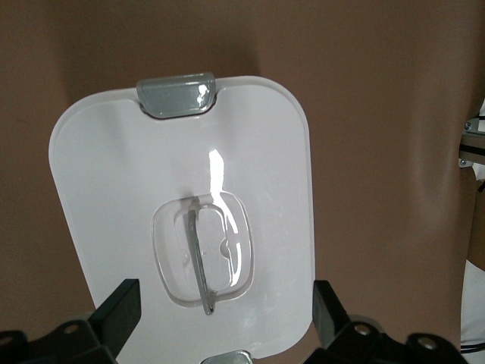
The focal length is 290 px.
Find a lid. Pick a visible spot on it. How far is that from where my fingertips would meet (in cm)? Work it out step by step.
Where the fingertips would meet: pixel (226, 296), depth ~ 16.4 cm
Lid: pixel (114, 166), depth ~ 26.4 cm
Ahead = object depth - fingertip depth = 26.4 - 16.4 = 10.0 cm
Right of the fingertips ~ -10.8 cm
Down from the fingertips ~ -7.9 cm
Total distance = sqrt(ahead**2 + right**2 + down**2) = sqrt(10.0**2 + (-10.8)**2 + (-7.9)**2) = 16.7 cm
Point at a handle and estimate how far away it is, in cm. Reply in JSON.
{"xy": [198, 259], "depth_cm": 28.8}
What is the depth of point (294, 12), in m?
0.387
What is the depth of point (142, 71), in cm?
38.4
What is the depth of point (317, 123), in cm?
43.6
